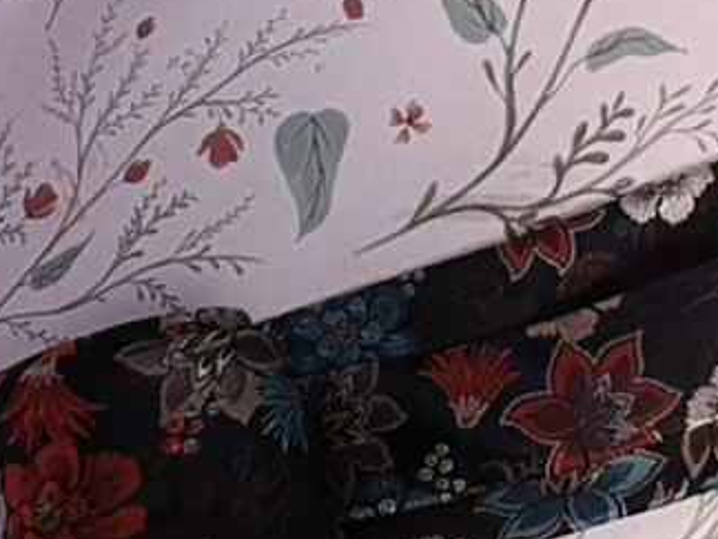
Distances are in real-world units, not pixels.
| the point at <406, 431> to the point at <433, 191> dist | 0.06m |
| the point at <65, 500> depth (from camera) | 0.13m |
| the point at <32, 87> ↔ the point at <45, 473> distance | 0.13m |
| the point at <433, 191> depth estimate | 0.18m |
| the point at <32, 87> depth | 0.21m |
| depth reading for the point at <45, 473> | 0.13m |
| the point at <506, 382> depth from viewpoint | 0.16m |
